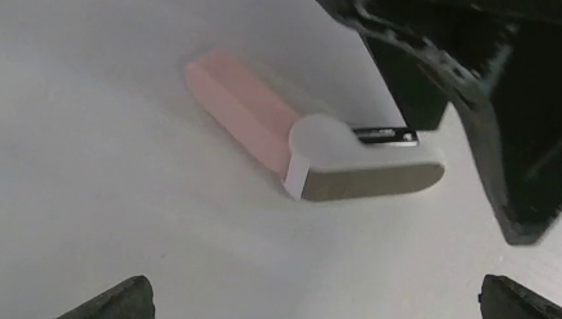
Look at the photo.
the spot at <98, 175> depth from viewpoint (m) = 0.239
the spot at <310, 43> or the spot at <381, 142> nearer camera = spot at <381, 142>
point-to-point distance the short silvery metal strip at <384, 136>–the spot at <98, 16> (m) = 0.140
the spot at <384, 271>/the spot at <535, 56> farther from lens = spot at <384, 271>
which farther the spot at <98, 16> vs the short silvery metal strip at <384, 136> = spot at <98, 16>
